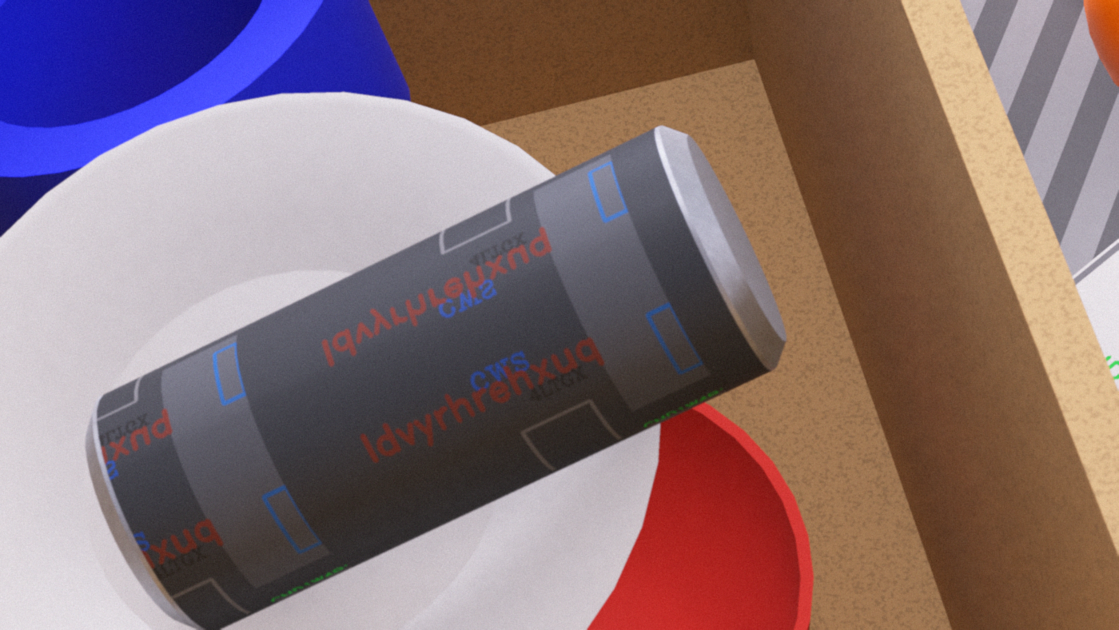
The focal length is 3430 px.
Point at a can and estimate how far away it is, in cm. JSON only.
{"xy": [433, 382], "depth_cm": 65.8}
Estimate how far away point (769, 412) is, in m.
0.89
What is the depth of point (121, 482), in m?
0.67
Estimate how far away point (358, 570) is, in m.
0.71
